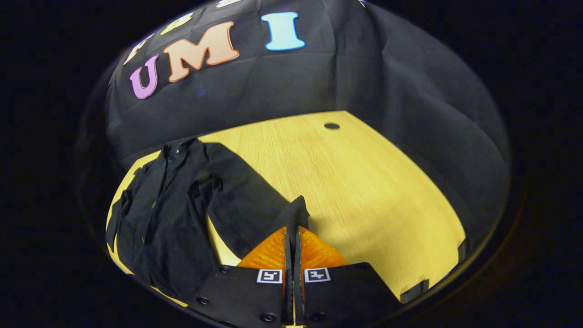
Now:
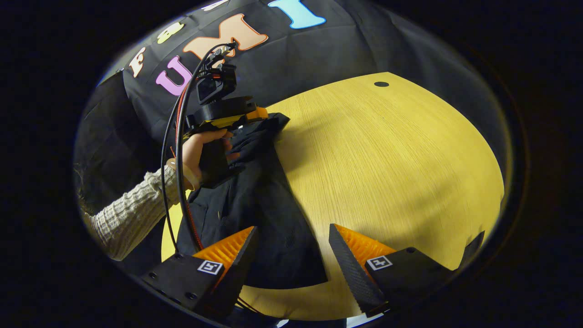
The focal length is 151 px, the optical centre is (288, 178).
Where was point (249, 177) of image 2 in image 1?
[170, 211]
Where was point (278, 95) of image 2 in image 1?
[225, 122]
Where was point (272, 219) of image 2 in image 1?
[183, 259]
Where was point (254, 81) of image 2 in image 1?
[210, 102]
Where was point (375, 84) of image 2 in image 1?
[325, 125]
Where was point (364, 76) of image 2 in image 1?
[318, 113]
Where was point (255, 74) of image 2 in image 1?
[212, 95]
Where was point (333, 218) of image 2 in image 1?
hidden
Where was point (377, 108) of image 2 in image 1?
[315, 154]
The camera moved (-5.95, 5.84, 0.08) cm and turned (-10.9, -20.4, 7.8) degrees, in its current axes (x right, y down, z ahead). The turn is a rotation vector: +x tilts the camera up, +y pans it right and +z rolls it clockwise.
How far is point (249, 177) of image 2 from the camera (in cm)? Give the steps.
Match in image 1: (170, 211)
Lens distortion: too large to triangulate
Depth by eye ~ 34.1 cm
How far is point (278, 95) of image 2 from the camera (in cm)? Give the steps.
Match in image 1: (225, 122)
Lens distortion: too large to triangulate
Depth by eye ~ 63.3 cm
